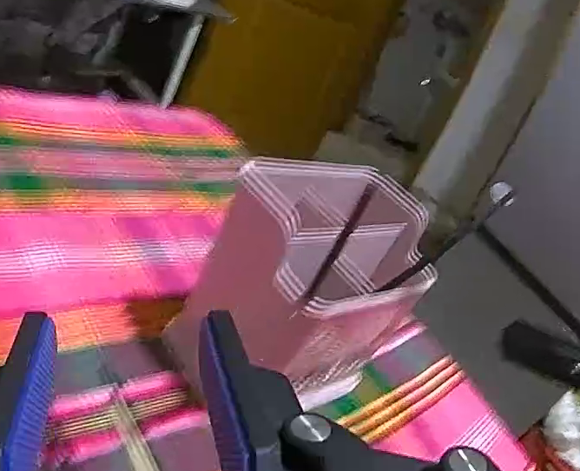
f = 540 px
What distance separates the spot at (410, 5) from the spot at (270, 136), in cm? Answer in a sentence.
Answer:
The actual distance between the spot at (410, 5) and the spot at (270, 136) is close to 224.1 cm.
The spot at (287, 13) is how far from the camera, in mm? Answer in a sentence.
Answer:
Seen from the camera, the spot at (287, 13) lies at a depth of 1712 mm.
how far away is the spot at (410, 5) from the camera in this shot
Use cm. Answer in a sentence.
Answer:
The depth of the spot at (410, 5) is 362.5 cm.
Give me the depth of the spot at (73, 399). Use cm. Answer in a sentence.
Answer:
Seen from the camera, the spot at (73, 399) lies at a depth of 28.5 cm.
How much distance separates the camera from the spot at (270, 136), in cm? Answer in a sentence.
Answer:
The spot at (270, 136) has a depth from the camera of 207.7 cm.
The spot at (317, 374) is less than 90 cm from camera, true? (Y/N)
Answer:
Y
